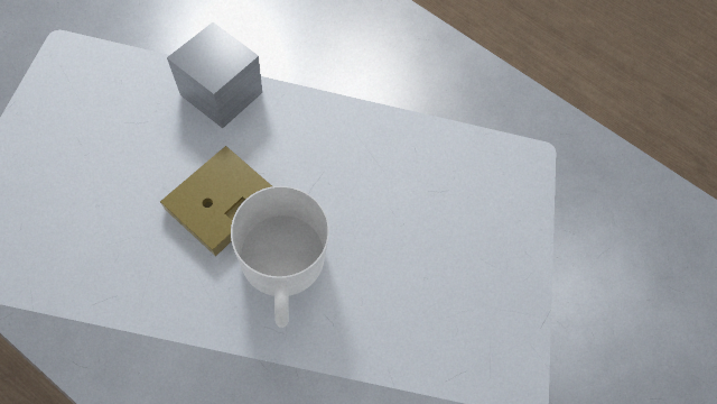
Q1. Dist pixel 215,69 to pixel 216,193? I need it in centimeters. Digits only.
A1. 11.0

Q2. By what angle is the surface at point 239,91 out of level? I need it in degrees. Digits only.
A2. 90

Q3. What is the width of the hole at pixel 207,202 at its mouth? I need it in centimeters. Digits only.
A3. 0.9

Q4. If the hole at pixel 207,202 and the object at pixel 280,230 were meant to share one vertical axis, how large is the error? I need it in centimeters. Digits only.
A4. 7.7

